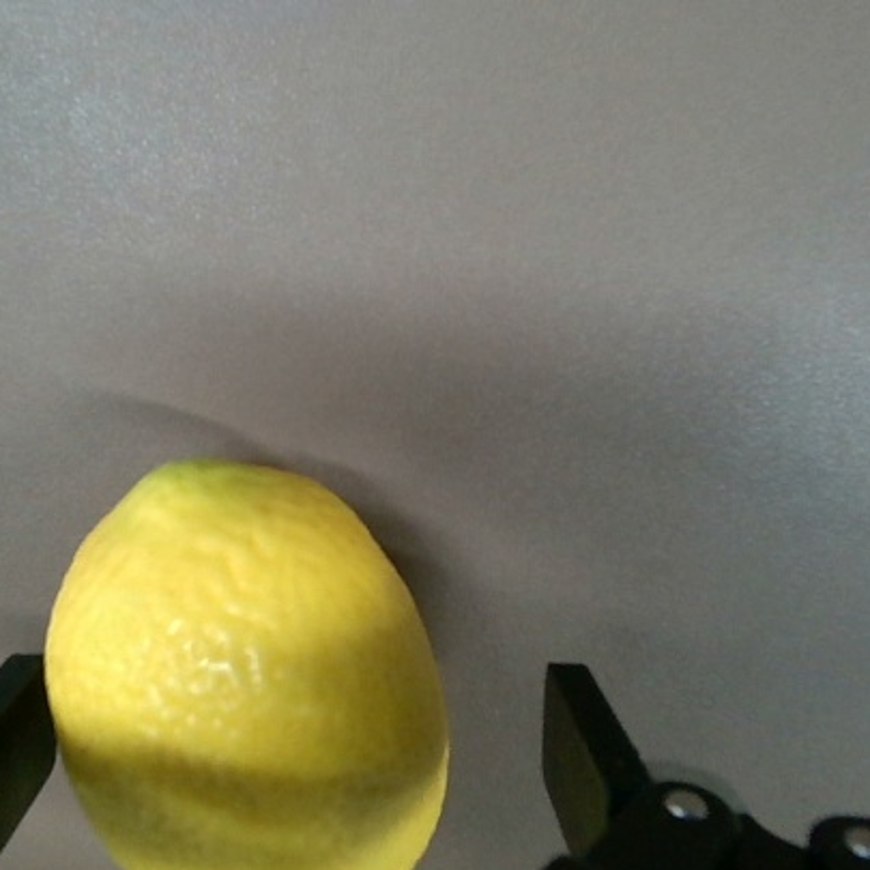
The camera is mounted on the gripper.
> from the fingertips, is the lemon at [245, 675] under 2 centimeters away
Nope.
